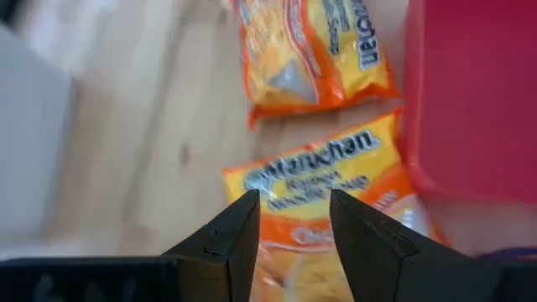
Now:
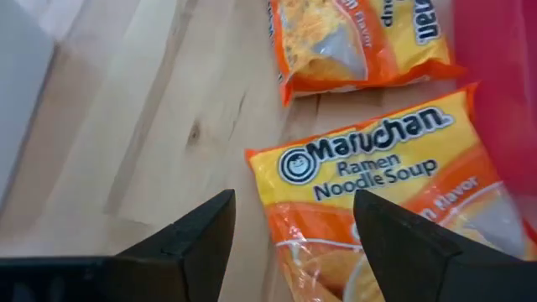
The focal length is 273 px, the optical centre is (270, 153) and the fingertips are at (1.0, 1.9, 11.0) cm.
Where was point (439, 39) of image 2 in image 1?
[378, 65]
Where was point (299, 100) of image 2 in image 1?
[266, 121]
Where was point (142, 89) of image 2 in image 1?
[143, 117]
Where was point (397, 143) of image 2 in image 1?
[337, 162]
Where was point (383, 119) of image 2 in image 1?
[327, 141]
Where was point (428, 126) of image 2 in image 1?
[361, 147]
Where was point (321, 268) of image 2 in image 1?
[274, 265]
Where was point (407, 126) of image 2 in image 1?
[345, 147]
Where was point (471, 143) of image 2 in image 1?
[392, 162]
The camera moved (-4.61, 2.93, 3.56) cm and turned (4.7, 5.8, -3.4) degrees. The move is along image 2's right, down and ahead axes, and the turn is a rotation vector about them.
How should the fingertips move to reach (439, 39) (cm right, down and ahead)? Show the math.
Match in image 1: (378, 65)
Lens distortion: small
Corrected for the turn = (378, 65) rotated by (-4.7, -5.8, 3.4) degrees = (349, 97)
Disparity in x = 349 - 439 = -90 px
Pixels from centre = 349 - 270 = 79 px
Depth = (focal length · move right - pixels from centre · move ahead) / disparity = (273 · (-4.61) - 79 · 3.56) / (-90) = (-1258.53 - 281.24) / (-90) = -1539.77 / (-90) = 17.1 cm
Right of the camera = (x - centre x) · depth / focal length = (439 - 270) · 17.1 / 273 = 10.6 cm
Down from the camera = (y - centre y) · depth / focal length = (39 - 153) · 17.1 / 273 = -7.1 cm
From the fingertips = (right, down, depth) - fingertips = (10.6, -7.1, 17.1) - (1.0, 1.9, 11.0) = (9.6, -9.0, 6.1) cm
Between the fingers? no
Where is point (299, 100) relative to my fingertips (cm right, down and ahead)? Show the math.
Match in image 1: (266, 121)
Lens distortion: small
Corrected for the turn = (266, 121) rotated by (-4.7, -5.8, 3.4) degrees = (240, 142)
Disparity in x = 240 - 299 = -59 px
Pixels from centre = 240 - 270 = -30 px
Depth = (focal length · move right - pixels from centre · move ahead) / disparity = (273 · (-4.61) - (-30) · 3.56) / (-59) = (-1258.53 - (-106.8)) / (-59) = -1151.73 / (-59) = 19.5 cm
Right of the camera = (x - centre x) · depth / focal length = (299 - 270) · 19.5 / 273 = 2.1 cm
Down from the camera = (y - centre y) · depth / focal length = (100 - 153) · 19.5 / 273 = -3.8 cm
From the fingertips = (right, down, depth) - fingertips = (2.1, -3.8, 19.5) - (1.0, 1.9, 11.0) = (1.1, -5.7, 8.5) cm
Between the fingers? no
